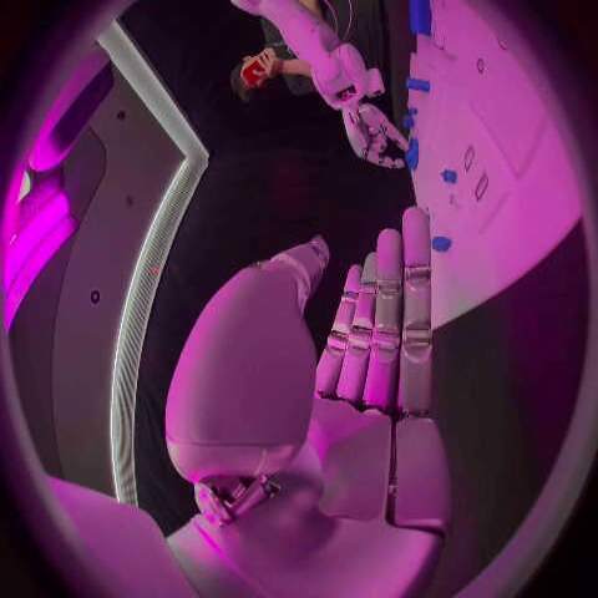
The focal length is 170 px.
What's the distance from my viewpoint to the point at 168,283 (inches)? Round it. The camera is 47 in from the point at 168,283.
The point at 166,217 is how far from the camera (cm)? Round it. Roughly 124 cm.
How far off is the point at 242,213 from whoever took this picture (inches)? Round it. Close to 41 in.
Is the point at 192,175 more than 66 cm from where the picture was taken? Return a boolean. true
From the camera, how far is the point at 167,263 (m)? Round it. The depth is 1.26 m.
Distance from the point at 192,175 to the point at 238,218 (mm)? 1017 mm or so.
